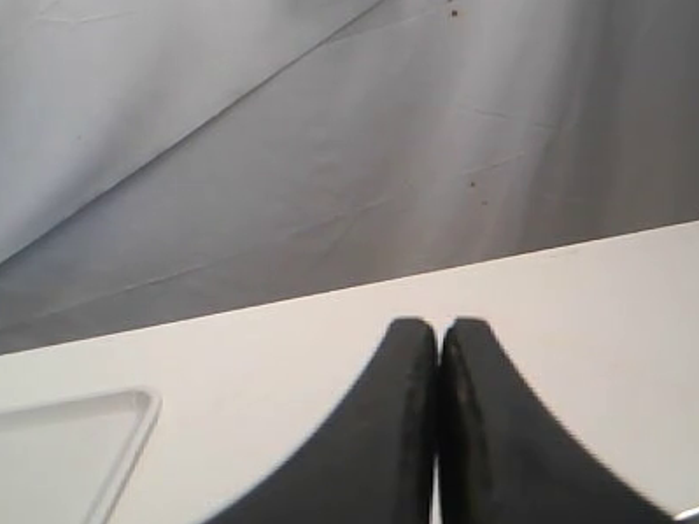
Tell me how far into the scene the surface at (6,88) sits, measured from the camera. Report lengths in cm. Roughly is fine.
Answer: Estimated at 120 cm.
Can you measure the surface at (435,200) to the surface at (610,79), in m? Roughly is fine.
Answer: About 0.33 m, straight-line.
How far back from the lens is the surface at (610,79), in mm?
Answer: Somewhere near 1288 mm.
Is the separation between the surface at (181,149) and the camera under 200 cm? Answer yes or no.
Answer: yes
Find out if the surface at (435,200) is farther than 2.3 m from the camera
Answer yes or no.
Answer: no
